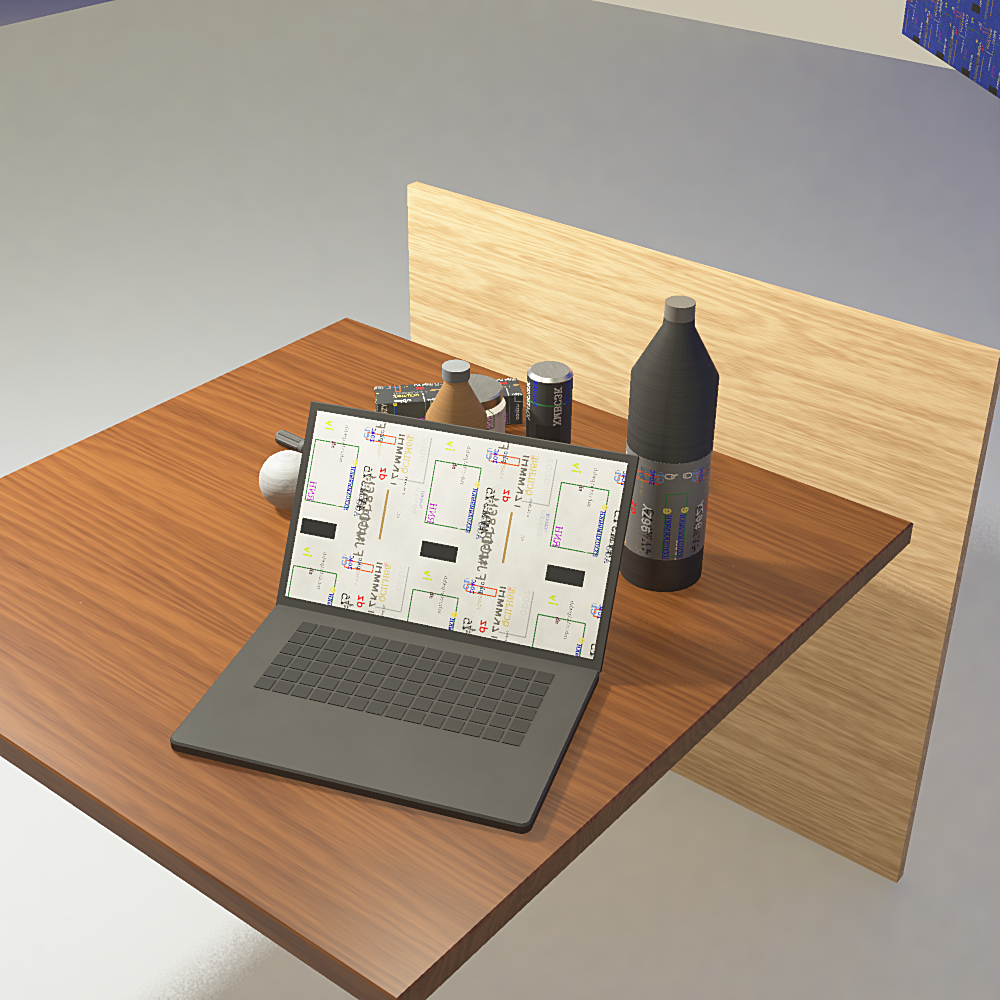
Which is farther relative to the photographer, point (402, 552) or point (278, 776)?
point (402, 552)

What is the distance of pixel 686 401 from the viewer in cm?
150.1

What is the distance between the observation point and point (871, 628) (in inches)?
79.77

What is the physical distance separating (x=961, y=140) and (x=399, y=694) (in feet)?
13.694

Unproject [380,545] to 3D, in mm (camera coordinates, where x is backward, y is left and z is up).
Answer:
(-1543, 120, -46)

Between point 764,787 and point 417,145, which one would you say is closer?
point 764,787

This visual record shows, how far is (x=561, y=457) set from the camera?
1.497m

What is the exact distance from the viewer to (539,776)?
1.350 m

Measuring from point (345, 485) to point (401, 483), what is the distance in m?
0.060

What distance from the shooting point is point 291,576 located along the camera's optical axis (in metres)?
1.567

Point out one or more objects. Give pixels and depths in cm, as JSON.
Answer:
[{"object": "ball", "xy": [280, 478], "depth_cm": 170.9}, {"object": "bottle", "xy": [670, 453], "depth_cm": 153.1}]

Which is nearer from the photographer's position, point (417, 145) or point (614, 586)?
point (614, 586)

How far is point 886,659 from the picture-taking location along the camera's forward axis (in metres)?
2.031

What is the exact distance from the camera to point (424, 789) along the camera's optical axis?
4.377ft

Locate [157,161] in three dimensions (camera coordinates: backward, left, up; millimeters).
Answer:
(-4800, 1067, 1054)

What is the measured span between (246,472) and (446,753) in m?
0.575

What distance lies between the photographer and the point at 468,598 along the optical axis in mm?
1517

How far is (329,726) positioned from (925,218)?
137.01 inches
